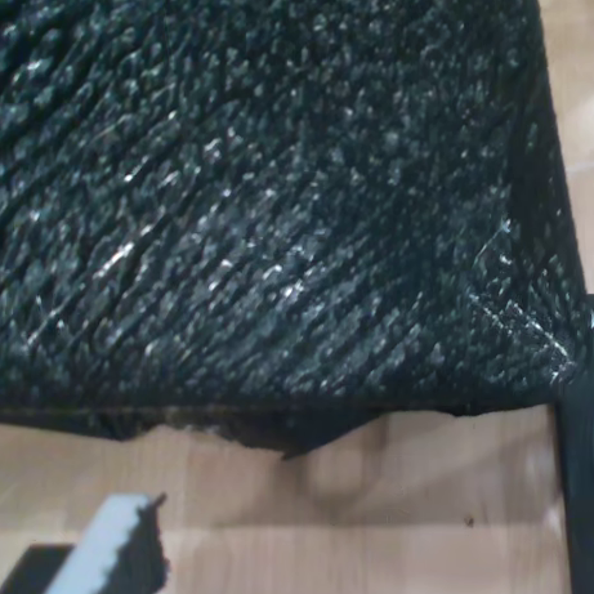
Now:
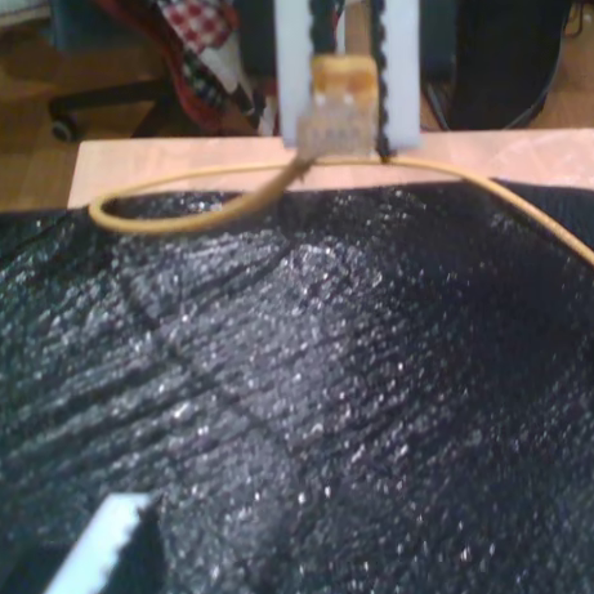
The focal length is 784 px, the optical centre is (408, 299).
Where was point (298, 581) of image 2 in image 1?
out of view
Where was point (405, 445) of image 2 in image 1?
out of view
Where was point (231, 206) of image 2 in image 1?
out of view
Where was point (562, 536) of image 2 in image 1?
out of view
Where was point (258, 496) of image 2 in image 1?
out of view
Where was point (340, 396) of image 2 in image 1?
out of view
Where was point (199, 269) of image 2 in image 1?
out of view
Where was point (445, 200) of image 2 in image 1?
out of view
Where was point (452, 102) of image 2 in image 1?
out of view
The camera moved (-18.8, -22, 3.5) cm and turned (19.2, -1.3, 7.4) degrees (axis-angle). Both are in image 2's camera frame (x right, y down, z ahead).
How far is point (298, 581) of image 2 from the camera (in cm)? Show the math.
Same point in image 1: out of view, so can't triangulate
Depth by eye ~ 37.2 cm
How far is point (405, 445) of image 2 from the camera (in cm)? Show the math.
Same point in image 1: out of view, so can't triangulate
Depth by eye ~ 42.1 cm
